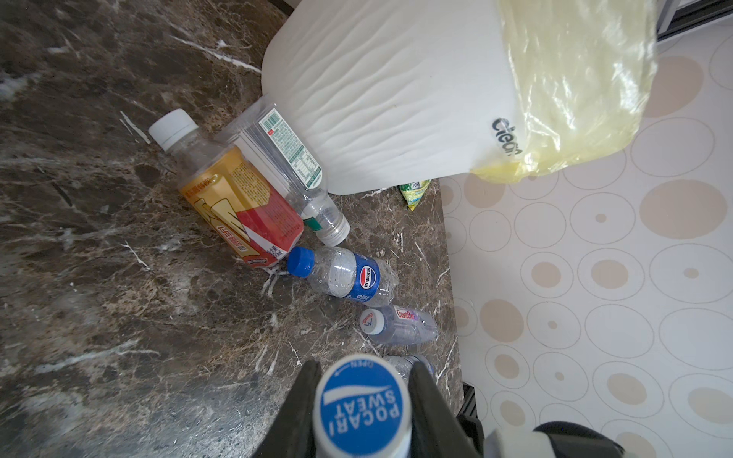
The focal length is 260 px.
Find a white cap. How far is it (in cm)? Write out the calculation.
Location: (176, 124)
Edges: (155, 140), (188, 116)
Span in the image = sqrt((188 - 155)**2 + (140 - 116)**2) = 41 px
Physical span ~ 2.9 cm
Depth = focal length * physical span / span in the image = 260 * 2.9 / 41 = 18.4 cm
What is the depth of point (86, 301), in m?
0.17
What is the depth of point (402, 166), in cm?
26.2
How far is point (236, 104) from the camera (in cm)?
27.2
